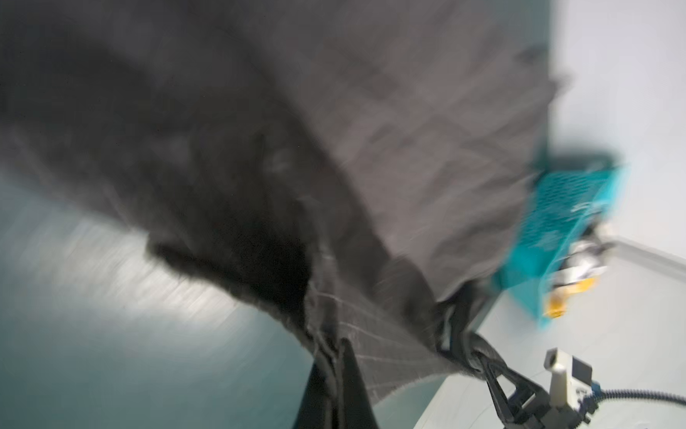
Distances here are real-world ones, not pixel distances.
The distance from pixel <633, 202> to pixel <373, 45> is 72 cm.
In camera coordinates, pixel <621, 246> has a depth of 68 cm.
Between pixel <228, 17> and pixel <638, 197>, the distance is 79 cm.
Pixel <633, 202> appears at a camera distance of 57 cm.
Relative to the camera, pixel <228, 17> sits at a depth of 12 cm.
The straight-line distance between pixel <621, 246> and pixel <435, 209> is 72 cm.
Measured from the camera, pixel <420, 420> is 71 cm away.
